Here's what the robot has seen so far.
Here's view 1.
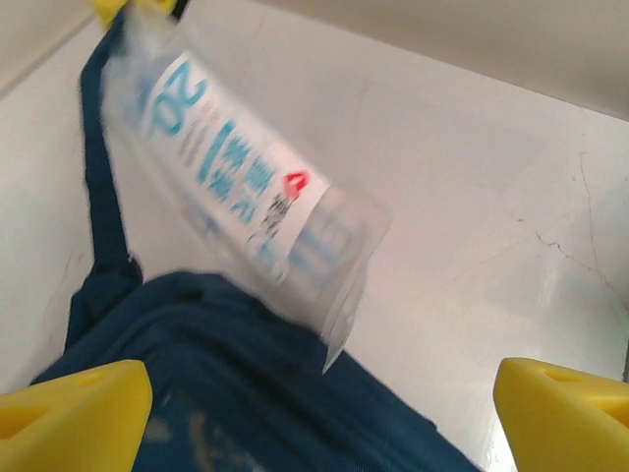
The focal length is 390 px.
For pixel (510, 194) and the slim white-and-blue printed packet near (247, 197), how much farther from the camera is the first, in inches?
about 9.4 inches
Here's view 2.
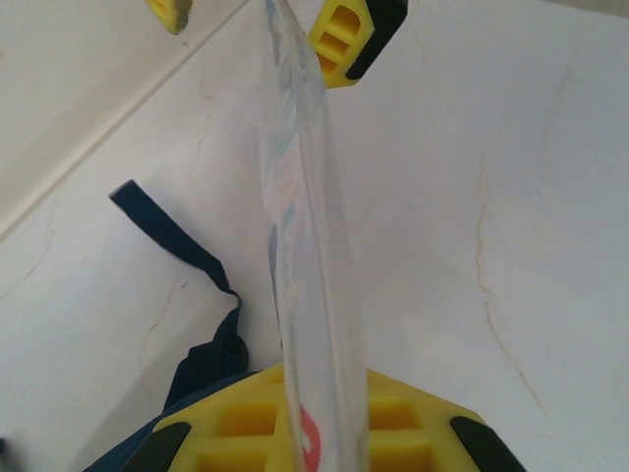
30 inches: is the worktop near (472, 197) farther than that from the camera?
no
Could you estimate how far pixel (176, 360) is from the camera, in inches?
about 11.7 inches
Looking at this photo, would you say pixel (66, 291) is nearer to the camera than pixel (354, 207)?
no
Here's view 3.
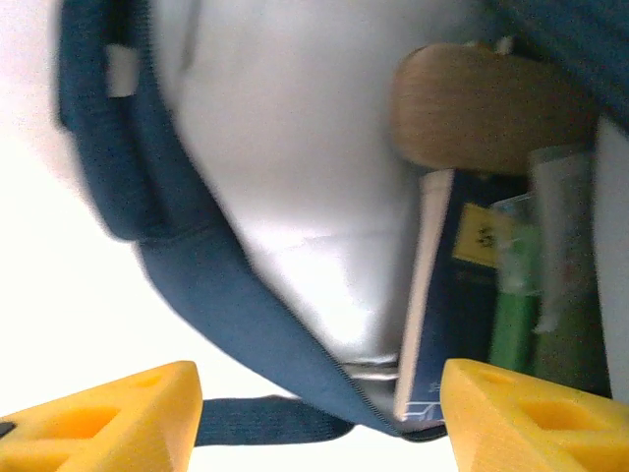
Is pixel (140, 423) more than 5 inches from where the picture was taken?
no
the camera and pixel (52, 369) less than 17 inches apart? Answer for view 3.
yes
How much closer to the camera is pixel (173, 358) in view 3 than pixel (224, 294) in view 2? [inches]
4.3 inches
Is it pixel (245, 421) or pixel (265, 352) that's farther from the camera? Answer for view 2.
pixel (265, 352)
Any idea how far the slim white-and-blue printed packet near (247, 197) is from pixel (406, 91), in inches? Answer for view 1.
about 14.3 inches
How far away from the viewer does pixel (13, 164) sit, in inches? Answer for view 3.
about 6.6 inches
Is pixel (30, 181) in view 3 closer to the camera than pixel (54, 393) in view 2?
yes
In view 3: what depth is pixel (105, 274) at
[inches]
about 7.3 inches
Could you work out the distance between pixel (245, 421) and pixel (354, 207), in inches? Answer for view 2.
about 9.9 inches
